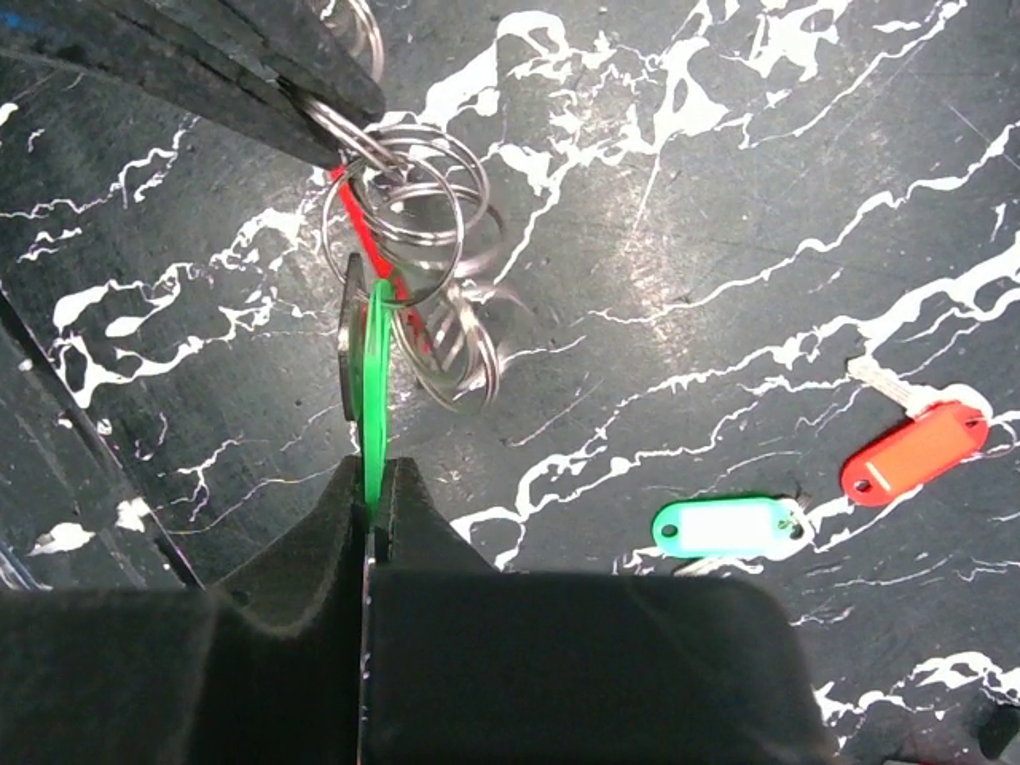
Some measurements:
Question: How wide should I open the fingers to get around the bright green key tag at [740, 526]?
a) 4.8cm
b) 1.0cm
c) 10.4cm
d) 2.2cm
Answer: d

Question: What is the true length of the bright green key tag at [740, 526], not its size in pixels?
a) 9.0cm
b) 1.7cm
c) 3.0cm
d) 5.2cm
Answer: d

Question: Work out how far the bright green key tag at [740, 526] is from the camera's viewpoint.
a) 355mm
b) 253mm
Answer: b

